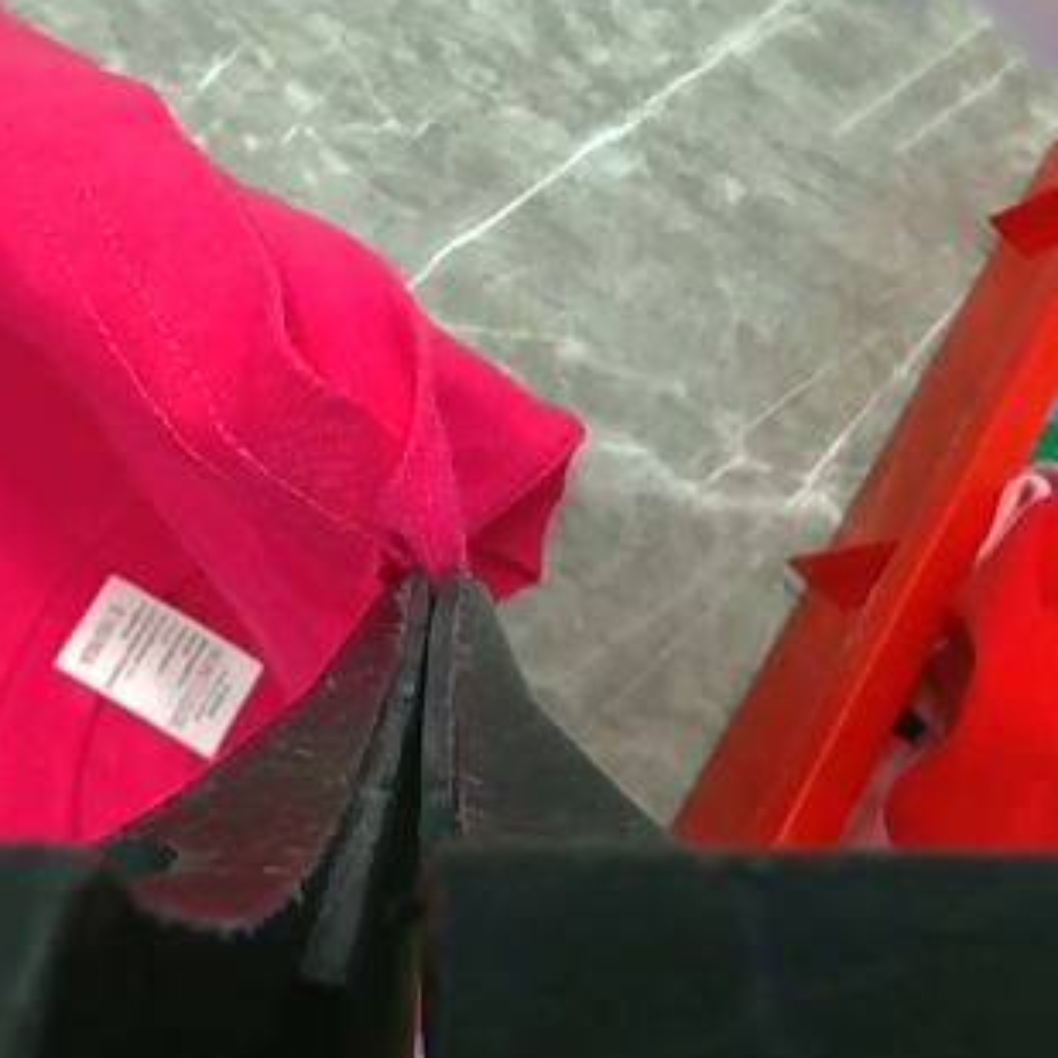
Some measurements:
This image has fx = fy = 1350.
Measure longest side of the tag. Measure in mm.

42mm.

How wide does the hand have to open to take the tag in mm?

24mm.

